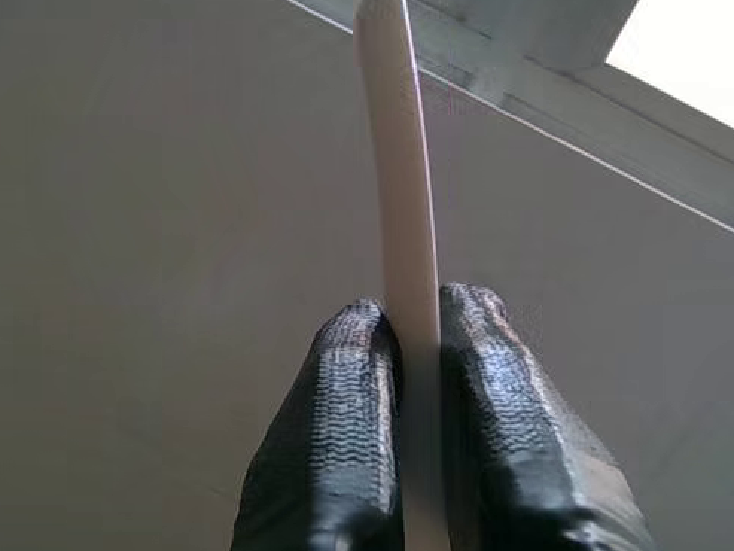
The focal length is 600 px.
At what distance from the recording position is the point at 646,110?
371 mm

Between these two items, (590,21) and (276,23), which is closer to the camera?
(276,23)

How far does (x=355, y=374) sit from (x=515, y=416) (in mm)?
19

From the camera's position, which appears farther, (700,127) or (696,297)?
(700,127)

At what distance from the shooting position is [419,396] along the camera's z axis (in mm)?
84

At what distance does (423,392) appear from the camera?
0.084 m

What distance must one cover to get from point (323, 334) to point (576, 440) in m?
0.036

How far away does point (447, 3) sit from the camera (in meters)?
0.370

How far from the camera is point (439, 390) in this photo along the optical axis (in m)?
0.083

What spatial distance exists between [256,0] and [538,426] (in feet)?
0.925

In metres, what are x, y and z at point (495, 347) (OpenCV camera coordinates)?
(0.016, 0.009, 0.076)

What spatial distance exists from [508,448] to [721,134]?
0.384 meters

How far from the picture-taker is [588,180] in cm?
29.1

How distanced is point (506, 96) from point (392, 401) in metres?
0.334

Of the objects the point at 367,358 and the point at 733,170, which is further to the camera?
the point at 733,170

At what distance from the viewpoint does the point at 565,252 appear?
29.9cm

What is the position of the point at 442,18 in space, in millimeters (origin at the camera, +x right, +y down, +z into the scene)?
(46, -157, 370)

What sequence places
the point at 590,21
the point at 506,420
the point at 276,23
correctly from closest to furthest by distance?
the point at 506,420 < the point at 276,23 < the point at 590,21

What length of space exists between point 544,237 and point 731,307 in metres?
0.098

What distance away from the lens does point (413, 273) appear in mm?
84

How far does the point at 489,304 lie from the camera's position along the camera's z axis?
9.1 centimetres

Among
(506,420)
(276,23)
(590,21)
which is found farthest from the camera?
(590,21)

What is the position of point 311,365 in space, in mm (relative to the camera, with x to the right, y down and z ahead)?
(-7, 11, 76)
